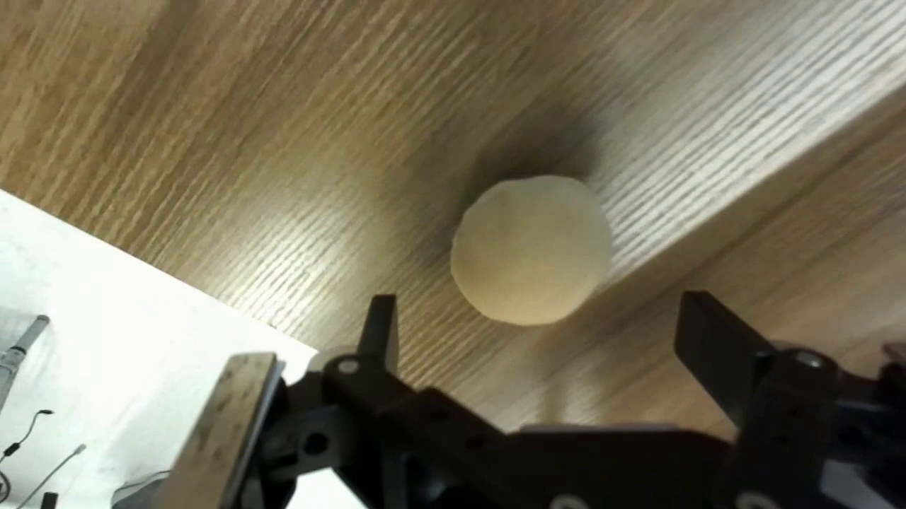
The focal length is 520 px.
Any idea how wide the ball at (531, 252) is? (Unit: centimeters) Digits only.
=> 5.1
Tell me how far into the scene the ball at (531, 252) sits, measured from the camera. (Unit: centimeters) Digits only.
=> 15.0
